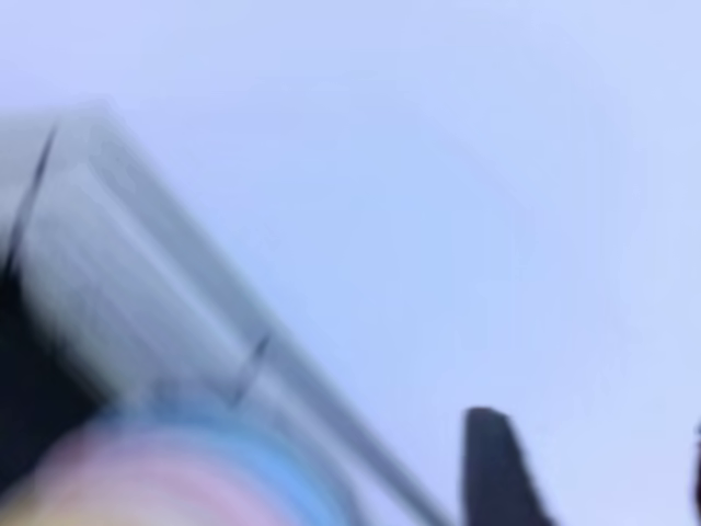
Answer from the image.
Question: How far away does pixel (380, 30) sit from the point where this was shot? A rough figure will do. Say it as you would aloud.
Answer: Forty-two centimetres.

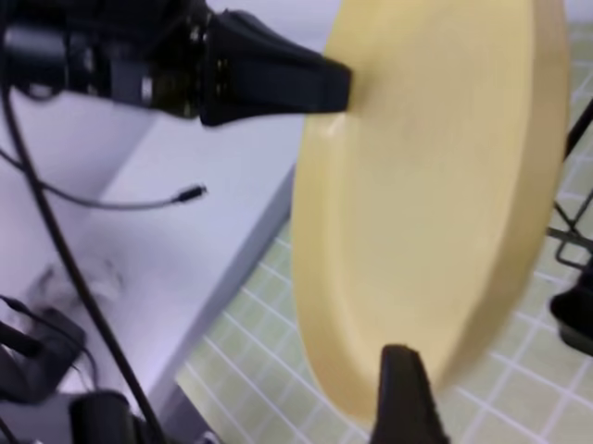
Question: How far away does pixel (20, 214) sit from the point where this was shot? A rough figure will do. Say it as you would aloud.
Answer: One hundred eleven centimetres.

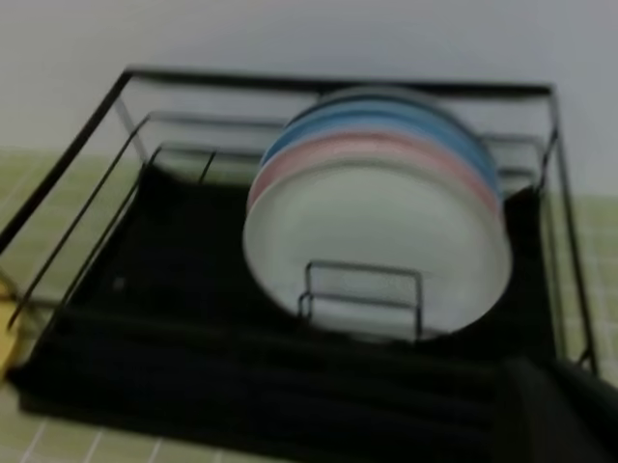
Question: How far away does pixel (14, 419) sit from the point where this was shot? A rough figure will do. Say it as you would aloud.
Answer: Fifty centimetres.

